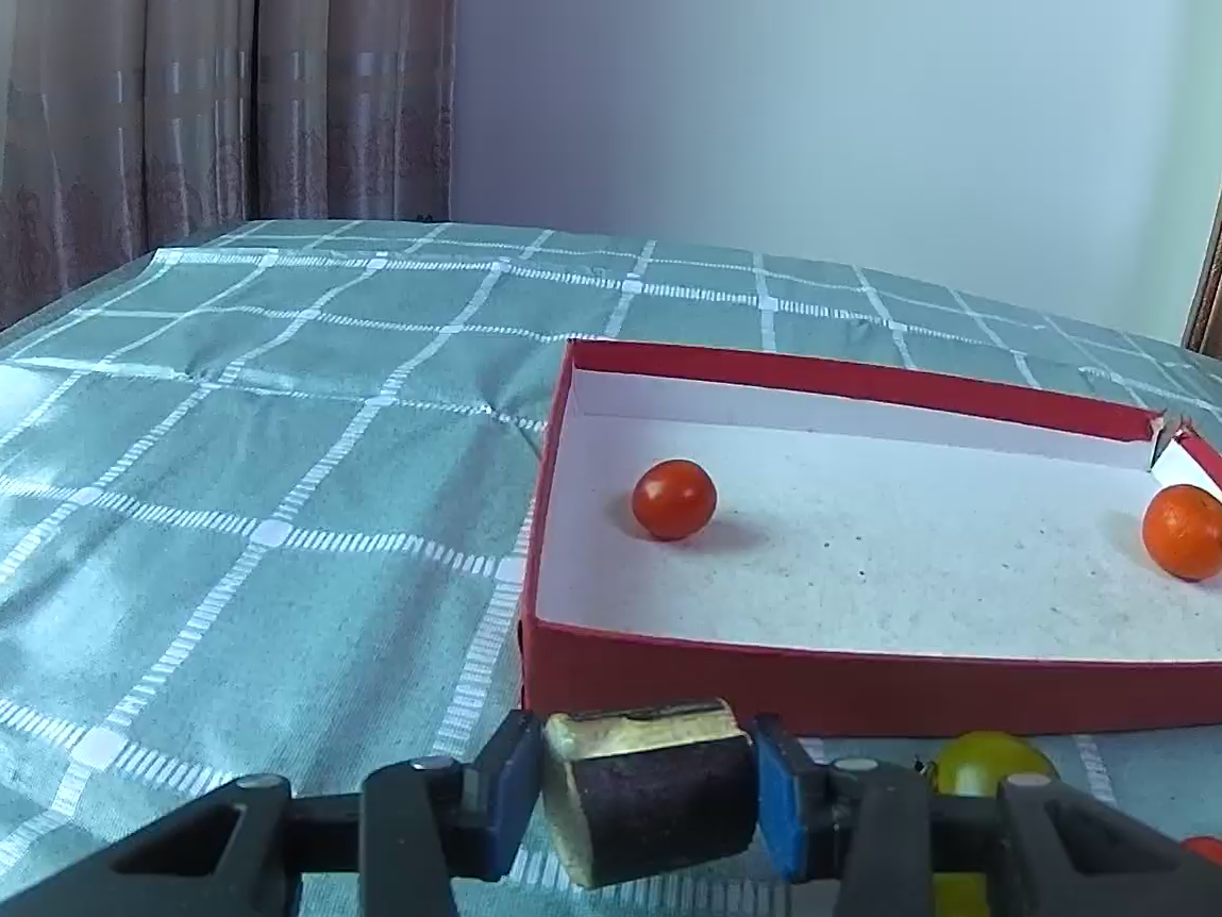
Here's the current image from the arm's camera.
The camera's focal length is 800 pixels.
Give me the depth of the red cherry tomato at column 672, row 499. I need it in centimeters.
26.5 centimeters
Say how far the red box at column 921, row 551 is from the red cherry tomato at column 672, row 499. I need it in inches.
3.9 inches
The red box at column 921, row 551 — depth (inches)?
11.3 inches
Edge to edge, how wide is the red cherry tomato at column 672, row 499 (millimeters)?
28 millimeters
